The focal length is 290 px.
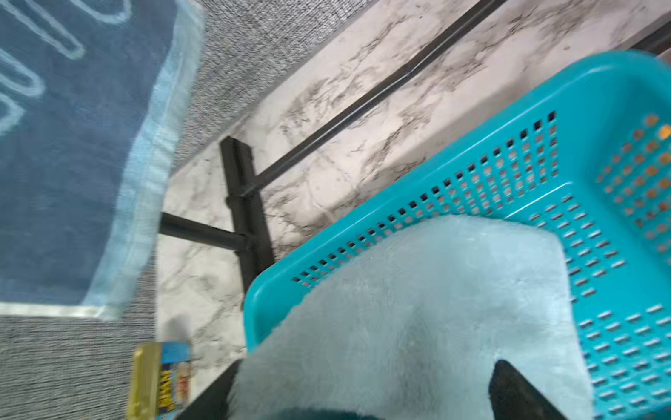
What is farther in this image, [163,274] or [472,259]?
[163,274]

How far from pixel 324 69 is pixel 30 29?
323mm

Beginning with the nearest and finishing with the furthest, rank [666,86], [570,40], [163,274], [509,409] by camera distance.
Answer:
[509,409] < [666,86] < [570,40] < [163,274]

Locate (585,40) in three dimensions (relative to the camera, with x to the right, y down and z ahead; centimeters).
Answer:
(24.9, -15.9, 26.1)

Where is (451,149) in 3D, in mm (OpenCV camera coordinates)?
(83, -40, 195)

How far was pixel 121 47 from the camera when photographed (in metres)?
0.210

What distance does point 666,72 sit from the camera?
138 millimetres

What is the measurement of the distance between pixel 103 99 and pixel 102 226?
0.258 ft

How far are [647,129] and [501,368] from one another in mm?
179

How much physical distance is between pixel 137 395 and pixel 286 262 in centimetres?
31.4

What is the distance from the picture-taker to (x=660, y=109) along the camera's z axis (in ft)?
0.466

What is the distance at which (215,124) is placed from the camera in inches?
21.71

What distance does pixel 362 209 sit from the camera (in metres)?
0.223

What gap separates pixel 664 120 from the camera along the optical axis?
0.460ft

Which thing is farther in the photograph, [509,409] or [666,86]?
[666,86]

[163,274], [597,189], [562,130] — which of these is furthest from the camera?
[163,274]

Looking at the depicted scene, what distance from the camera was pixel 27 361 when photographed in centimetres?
46.0

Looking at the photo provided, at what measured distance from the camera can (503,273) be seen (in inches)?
7.73

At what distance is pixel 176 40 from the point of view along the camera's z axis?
0.784 feet

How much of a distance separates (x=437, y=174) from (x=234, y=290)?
328 mm

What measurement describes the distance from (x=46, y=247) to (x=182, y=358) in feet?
0.969

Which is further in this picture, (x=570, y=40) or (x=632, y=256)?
(x=570, y=40)

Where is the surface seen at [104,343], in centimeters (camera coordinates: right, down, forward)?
(-39.6, 21.8, 53.8)
